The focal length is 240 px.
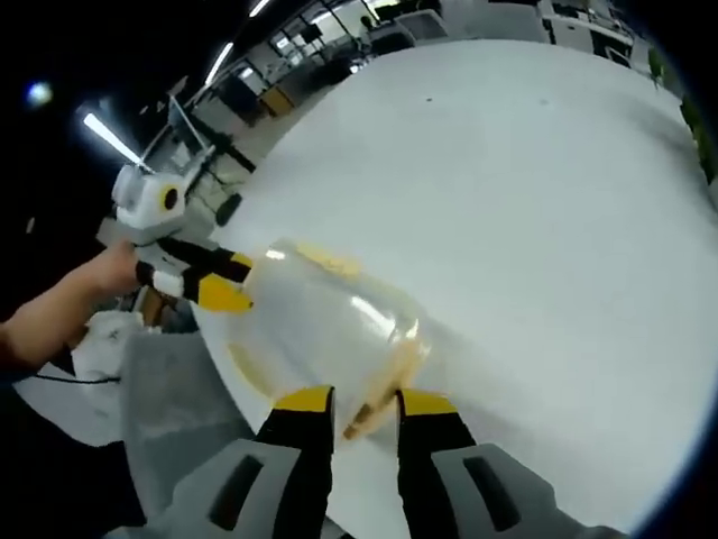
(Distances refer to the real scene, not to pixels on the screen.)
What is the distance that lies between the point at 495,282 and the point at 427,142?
0.228 metres

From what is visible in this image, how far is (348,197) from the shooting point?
318mm

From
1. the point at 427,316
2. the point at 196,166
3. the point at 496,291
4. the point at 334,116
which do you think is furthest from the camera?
the point at 196,166

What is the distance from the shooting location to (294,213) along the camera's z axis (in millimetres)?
370

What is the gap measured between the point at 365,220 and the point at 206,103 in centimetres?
591.5

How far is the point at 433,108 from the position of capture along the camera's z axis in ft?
1.074

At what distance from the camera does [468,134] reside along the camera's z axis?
0.261 m

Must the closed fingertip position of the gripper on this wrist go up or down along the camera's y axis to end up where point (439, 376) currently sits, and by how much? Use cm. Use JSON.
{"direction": "down", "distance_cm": 2.4}

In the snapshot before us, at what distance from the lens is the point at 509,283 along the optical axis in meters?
0.170

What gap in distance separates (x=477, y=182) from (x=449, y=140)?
0.315ft

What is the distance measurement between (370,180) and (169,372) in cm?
44.5

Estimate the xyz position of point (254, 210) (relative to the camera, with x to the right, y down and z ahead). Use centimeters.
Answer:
(-23.9, -14.4, 47.0)

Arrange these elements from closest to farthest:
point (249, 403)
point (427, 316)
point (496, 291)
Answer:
point (496, 291) → point (427, 316) → point (249, 403)

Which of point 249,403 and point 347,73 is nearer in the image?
point 249,403

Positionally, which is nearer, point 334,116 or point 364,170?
point 364,170

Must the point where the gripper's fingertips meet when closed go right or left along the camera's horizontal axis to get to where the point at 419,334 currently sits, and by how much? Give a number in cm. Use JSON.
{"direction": "right", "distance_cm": 3.6}

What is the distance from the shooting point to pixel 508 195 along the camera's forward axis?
0.199 metres

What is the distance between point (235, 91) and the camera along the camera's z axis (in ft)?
11.295

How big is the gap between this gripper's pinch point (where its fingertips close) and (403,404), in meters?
0.041

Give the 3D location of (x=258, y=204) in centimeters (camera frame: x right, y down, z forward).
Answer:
(-23.0, -15.7, 47.3)

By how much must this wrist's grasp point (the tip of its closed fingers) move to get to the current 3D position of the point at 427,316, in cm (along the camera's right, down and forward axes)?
(4.4, -2.1, 6.8)

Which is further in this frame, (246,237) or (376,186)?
(246,237)

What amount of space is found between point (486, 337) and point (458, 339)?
0.91 inches

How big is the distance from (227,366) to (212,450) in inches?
5.39

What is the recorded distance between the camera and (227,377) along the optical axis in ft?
0.958

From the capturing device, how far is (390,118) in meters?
0.370

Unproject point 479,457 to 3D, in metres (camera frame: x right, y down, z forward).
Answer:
(0.033, 0.051, 0.047)
